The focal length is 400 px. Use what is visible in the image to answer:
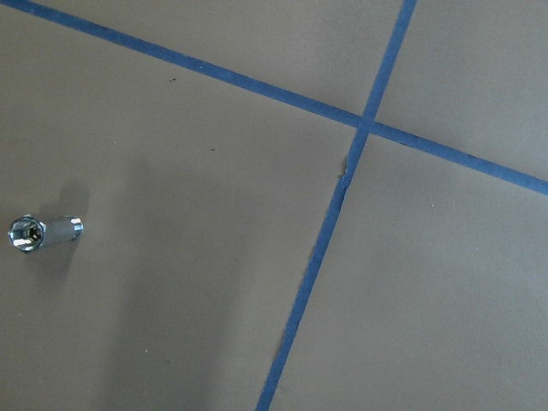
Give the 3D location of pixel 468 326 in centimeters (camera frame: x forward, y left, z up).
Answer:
(32.2, -15.8, -10.0)

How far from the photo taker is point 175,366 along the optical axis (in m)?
0.327

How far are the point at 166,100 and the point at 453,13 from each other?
9.52 inches

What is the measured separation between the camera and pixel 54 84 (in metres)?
0.324

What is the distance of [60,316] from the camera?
32.8cm

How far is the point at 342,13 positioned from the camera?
31.9 cm

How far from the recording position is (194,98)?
32.2 cm

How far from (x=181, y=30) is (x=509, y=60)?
265mm

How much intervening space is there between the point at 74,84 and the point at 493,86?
340 mm

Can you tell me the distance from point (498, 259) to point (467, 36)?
0.182 metres

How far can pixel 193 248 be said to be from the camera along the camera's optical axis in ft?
1.065

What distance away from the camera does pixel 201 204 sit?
0.324 metres

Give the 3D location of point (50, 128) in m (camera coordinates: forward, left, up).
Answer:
(0.325, 0.185, 0.063)

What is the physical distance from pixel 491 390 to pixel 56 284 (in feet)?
1.205

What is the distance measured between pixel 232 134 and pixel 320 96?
78 mm

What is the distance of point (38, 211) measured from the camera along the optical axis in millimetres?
326

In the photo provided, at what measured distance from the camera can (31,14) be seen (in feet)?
1.060

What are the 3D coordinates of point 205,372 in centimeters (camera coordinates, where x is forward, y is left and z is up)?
(32.6, 5.8, -13.9)
